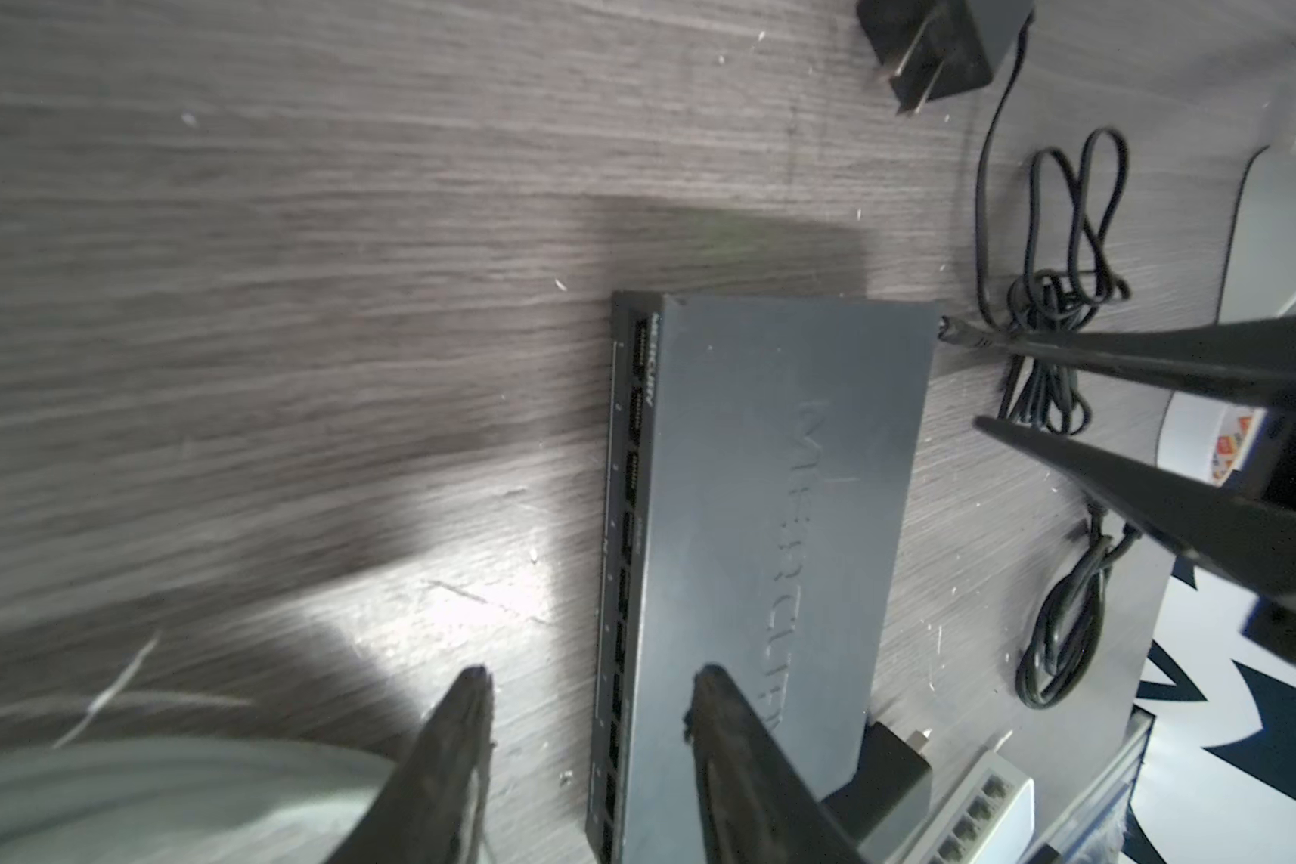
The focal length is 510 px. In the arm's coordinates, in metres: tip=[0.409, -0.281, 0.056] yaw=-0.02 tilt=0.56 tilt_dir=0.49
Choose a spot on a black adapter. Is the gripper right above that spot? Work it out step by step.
Black adapter: pixel (940, 24)
Going straight down, the gripper lands at: (507, 597)
Gap right in the image ≈ 0.115 m
Gap up in the image ≈ 0.135 m
Image right, in the arm's axes = (cos(yaw), sin(yaw)) = (cos(-0.02), sin(-0.02)) = (1.000, -0.020)
Image up, in the arm's axes = (-sin(yaw), cos(yaw)) = (0.020, 1.000)
Move = gap right × image right + gap up × image up = 0.115 × (1.000, -0.020) + 0.135 × (0.020, 1.000) = (0.118, 0.133) m
New position = tip + move = (0.409, -0.281) + (0.118, 0.133) = (0.527, -0.148) m
Distance to move = √(0.118² + 0.133²) = 0.178 m
Lined up (within 0.02 m)? 0.178 ≥ 0.02, so no
